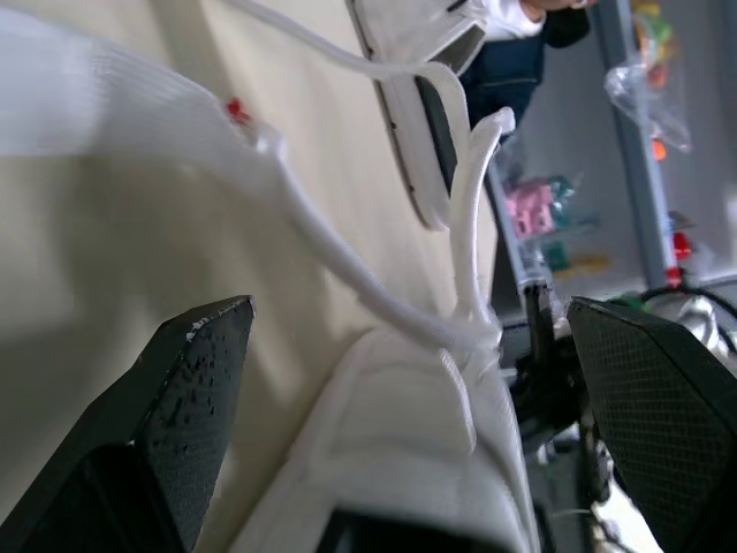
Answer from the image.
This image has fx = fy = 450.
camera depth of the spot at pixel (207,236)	123 mm
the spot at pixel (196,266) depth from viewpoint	117 mm
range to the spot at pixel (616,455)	82 mm
